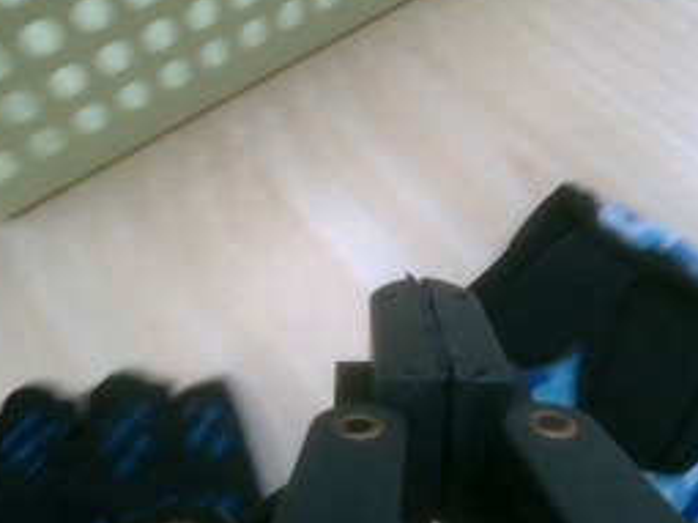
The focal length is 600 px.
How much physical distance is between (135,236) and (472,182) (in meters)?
0.111

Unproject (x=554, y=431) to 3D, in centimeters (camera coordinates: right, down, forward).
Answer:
(2.4, 2.0, 6.8)

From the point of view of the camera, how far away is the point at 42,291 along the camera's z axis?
185mm

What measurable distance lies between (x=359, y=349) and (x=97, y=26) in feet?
0.377

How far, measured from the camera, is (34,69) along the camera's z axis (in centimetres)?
16.4

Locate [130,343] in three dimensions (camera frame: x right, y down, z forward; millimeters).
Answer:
(-64, 24, 174)

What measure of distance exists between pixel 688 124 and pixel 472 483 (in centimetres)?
18.0

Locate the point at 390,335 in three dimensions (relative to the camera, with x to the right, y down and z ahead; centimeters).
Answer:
(0.6, 1.1, 8.5)

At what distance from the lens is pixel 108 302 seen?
0.596 feet

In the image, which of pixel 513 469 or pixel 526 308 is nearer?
pixel 513 469

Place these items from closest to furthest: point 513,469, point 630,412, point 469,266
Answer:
point 513,469, point 630,412, point 469,266

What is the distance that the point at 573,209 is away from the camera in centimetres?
16.7

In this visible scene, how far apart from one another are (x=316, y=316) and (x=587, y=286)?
0.076 metres

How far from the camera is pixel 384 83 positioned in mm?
221

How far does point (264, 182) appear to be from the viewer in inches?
7.92

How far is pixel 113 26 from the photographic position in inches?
6.67

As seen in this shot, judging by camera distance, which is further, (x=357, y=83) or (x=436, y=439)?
(x=357, y=83)

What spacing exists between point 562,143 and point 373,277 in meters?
0.082

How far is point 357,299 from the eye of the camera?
0.177m

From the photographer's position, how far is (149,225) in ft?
0.639

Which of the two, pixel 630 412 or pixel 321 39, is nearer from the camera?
pixel 630 412

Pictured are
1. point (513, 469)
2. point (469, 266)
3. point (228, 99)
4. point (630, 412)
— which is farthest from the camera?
point (228, 99)

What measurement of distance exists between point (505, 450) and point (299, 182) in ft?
0.477
